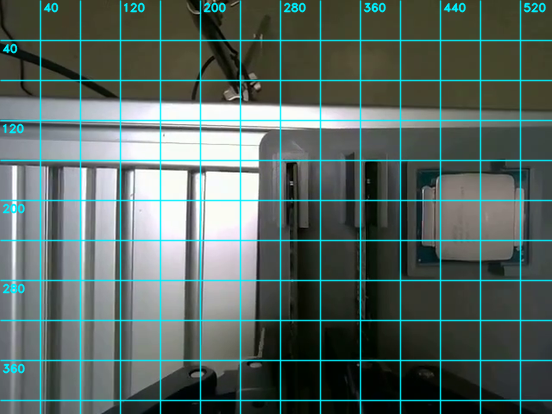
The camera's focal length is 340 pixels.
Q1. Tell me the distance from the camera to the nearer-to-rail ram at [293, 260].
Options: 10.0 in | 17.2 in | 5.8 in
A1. 5.8 in

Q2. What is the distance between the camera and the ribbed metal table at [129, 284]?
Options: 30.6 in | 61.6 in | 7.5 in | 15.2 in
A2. 7.5 in

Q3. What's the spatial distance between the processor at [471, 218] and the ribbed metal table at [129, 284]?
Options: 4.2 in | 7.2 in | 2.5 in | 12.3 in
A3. 7.2 in

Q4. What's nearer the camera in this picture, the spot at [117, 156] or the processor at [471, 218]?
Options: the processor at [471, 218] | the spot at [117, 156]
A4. the processor at [471, 218]

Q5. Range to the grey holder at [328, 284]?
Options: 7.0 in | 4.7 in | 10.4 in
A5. 7.0 in

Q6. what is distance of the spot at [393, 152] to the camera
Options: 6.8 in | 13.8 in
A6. 6.8 in

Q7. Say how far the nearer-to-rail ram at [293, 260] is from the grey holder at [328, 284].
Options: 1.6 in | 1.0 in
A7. 1.6 in

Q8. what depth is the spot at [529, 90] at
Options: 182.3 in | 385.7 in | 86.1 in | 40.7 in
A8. 40.7 in

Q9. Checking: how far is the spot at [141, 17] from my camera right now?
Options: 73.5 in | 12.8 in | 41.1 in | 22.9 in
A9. 41.1 in

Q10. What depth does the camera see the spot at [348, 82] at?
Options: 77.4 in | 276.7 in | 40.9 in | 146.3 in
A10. 40.9 in

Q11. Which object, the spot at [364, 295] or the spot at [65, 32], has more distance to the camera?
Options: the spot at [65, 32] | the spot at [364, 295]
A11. the spot at [65, 32]

